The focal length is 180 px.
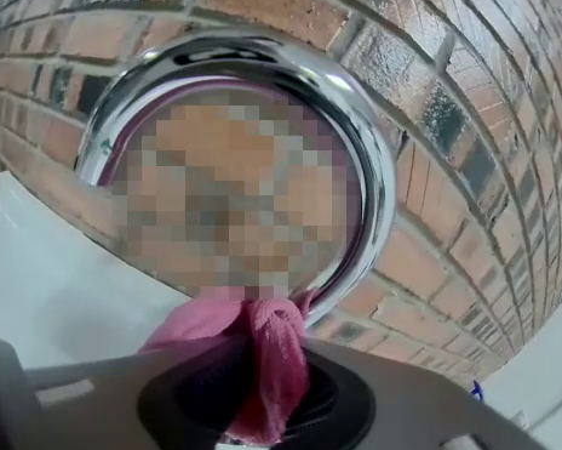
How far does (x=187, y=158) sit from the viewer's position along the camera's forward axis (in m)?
0.13

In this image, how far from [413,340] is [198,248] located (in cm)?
32.6

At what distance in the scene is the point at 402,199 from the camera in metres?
0.14

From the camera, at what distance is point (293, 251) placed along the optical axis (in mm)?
152

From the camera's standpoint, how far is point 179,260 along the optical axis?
0.16 meters

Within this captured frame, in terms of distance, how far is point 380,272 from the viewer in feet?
0.55

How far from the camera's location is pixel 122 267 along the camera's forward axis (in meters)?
0.16

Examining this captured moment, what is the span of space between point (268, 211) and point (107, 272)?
0.19 meters

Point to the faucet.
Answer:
[359,144]

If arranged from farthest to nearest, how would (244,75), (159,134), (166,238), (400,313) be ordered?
1. (400,313)
2. (166,238)
3. (159,134)
4. (244,75)

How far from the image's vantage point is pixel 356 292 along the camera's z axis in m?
0.18

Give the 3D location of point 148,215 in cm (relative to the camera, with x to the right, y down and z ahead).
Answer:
(-12.1, -1.1, 14.3)

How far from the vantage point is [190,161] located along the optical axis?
135 mm

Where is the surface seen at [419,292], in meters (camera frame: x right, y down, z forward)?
(0.163, 0.074, 0.179)

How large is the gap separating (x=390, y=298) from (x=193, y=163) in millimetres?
239

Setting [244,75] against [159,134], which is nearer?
[244,75]

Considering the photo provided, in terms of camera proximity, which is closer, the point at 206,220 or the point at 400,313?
the point at 206,220

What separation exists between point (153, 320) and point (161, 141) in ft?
0.57
